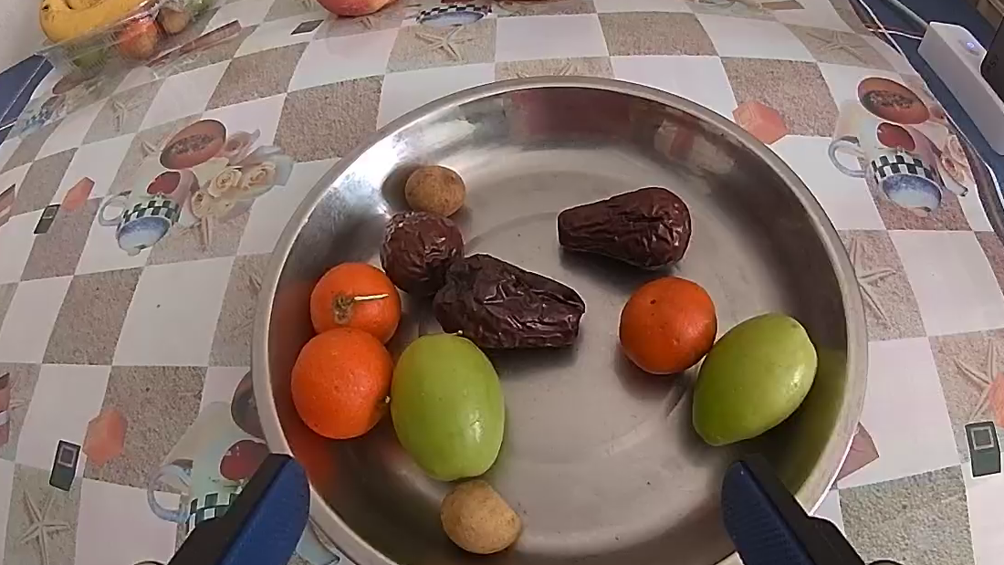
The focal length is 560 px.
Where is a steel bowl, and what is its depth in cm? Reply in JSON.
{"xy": [607, 473], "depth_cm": 19.6}
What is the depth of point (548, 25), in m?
0.328
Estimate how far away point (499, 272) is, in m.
0.205
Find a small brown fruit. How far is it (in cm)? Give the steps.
Position in the image: (434, 189)
Edge pixels: (405, 183), (464, 196)
Span in the image = sqrt((464 - 405)**2 + (196 - 183)**2) = 60 px
Physical span ~ 2.7 cm
Depth = focal length * physical span / span in the image = 560 * 2.7 / 60 = 25.2 cm
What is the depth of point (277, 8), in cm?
40.0
